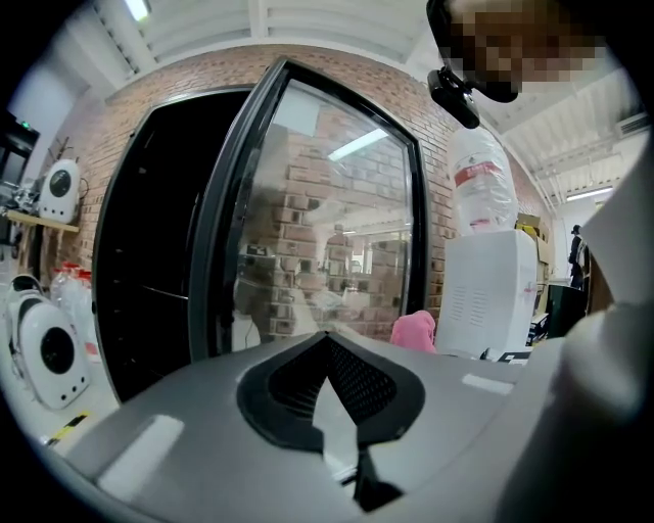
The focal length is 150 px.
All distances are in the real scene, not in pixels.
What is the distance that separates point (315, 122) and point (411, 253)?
0.306m

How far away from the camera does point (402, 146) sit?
11.94 inches

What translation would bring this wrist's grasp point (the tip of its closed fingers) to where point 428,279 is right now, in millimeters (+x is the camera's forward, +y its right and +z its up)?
(169, 198, 10)

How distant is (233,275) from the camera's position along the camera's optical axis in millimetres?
150

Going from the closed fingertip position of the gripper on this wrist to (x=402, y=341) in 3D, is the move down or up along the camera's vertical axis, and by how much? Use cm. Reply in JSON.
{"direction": "down", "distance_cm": 7.5}

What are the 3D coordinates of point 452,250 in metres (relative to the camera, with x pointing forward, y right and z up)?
(0.480, 0.462, 0.027)

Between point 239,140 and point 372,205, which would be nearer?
point 239,140

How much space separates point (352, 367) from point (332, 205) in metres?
0.208

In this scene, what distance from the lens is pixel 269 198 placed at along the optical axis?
0.581 ft

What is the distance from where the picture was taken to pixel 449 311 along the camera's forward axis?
460 mm

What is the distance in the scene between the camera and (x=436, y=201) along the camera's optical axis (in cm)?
70.1

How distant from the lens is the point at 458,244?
45.6cm

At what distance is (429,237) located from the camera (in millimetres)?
287

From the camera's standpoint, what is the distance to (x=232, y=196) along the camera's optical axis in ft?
0.447

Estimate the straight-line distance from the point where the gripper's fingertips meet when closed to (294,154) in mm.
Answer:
226

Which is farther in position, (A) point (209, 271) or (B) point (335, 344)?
(A) point (209, 271)

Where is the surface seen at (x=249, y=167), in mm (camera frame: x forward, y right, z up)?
(153, -90, 106)

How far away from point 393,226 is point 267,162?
9.67 inches

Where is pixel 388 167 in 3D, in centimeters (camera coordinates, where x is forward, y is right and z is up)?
(28.4, 12.9, 19.2)

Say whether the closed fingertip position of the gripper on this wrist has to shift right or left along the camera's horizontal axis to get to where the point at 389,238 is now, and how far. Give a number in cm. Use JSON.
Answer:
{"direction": "right", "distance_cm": 11.2}

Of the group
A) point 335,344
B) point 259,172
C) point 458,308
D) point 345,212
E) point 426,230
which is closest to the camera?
point 335,344

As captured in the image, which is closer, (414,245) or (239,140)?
(239,140)

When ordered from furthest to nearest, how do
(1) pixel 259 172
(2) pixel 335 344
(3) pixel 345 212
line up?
(3) pixel 345 212 > (1) pixel 259 172 > (2) pixel 335 344

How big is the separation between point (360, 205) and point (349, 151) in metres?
0.103

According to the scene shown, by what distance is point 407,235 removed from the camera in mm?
300

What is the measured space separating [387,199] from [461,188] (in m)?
0.467

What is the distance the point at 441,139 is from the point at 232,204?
1321mm
